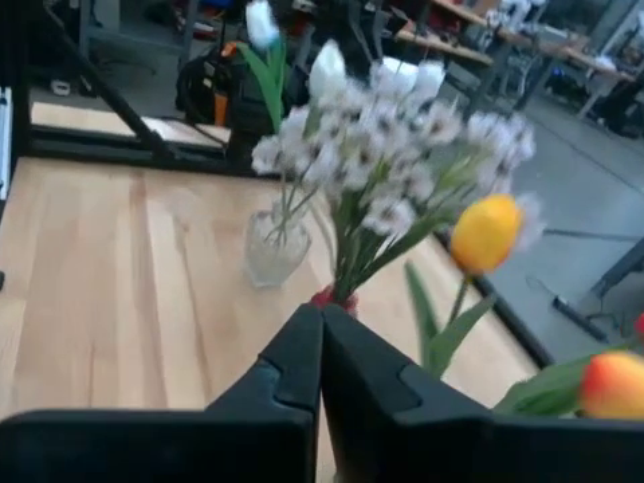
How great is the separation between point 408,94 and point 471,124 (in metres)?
0.050

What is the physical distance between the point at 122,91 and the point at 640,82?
18.930 ft

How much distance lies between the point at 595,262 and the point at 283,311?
3.104 meters

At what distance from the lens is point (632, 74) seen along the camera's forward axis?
17.672 ft

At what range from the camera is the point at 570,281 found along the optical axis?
9.023ft

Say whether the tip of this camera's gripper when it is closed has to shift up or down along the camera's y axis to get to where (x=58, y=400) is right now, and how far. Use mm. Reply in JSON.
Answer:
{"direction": "down", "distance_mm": 130}

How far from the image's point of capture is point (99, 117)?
758 mm

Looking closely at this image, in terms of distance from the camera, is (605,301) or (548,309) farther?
(605,301)

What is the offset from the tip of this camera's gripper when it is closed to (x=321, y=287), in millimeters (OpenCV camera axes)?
(-3, 48, 527)

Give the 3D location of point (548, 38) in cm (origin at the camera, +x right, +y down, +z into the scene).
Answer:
(180.5, -163.6, 365.3)

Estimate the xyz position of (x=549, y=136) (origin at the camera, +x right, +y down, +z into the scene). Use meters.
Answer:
(2.566, -1.197, 5.168)

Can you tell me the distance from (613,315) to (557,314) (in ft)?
1.418

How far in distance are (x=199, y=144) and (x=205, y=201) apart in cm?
15.6

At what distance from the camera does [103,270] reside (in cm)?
51.4

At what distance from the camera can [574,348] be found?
2.242 meters

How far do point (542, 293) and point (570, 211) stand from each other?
56.94 inches

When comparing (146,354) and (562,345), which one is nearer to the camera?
(146,354)

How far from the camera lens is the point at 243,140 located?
75.5 cm

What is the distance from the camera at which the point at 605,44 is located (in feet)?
17.365

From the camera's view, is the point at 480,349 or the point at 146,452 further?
the point at 480,349

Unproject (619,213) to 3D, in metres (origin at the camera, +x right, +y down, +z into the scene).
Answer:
(2.537, -0.236, 3.951)

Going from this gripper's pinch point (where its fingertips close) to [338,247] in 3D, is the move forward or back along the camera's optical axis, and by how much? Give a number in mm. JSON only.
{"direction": "forward", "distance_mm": 268}

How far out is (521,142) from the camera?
0.326 metres

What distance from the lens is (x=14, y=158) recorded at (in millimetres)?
580

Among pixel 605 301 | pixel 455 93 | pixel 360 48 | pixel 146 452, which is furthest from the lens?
pixel 455 93

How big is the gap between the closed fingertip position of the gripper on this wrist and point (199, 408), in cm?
37.6

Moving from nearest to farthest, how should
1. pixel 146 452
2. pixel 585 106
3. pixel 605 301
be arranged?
pixel 146 452, pixel 605 301, pixel 585 106
